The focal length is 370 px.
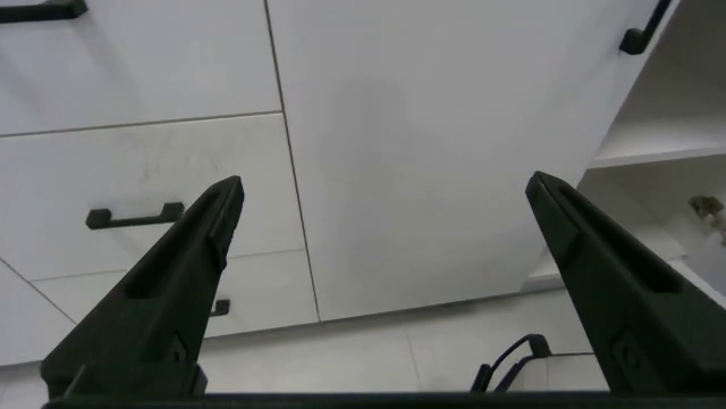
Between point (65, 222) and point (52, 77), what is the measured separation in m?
0.193

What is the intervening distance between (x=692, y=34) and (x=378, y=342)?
2.776 feet

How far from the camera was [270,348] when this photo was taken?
0.751 meters

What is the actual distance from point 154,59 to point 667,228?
38.23 inches

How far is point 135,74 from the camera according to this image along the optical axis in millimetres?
333

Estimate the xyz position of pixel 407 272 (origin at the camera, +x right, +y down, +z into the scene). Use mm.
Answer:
(75, 102, 608)

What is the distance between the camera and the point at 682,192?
2.449ft

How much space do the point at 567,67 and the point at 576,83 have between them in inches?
1.06

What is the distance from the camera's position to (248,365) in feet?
2.396

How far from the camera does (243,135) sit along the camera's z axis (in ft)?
1.281

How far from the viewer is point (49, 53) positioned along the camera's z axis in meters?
0.314

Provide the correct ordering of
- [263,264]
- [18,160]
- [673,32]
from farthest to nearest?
[673,32] > [263,264] > [18,160]

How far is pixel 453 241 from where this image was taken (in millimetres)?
571

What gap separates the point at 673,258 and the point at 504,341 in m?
0.384

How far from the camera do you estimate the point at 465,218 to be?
0.539 meters

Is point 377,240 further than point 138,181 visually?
Yes

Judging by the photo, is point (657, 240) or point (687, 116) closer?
point (687, 116)

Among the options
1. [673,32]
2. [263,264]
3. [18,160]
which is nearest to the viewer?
[18,160]

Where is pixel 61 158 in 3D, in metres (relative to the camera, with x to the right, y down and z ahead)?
(-0.312, -0.053, 0.384)

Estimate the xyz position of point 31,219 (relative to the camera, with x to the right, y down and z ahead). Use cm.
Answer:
(-38.9, 1.2, 43.6)

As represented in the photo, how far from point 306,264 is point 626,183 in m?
0.787

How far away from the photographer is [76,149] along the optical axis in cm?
37.9
